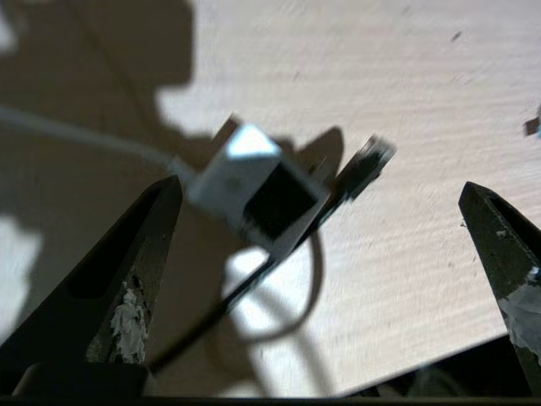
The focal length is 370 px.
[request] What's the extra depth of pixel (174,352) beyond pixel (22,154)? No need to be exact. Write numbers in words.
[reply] One inch
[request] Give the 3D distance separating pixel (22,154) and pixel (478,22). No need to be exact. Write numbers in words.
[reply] Ten inches
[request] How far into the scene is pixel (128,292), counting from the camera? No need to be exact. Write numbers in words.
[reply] Three inches
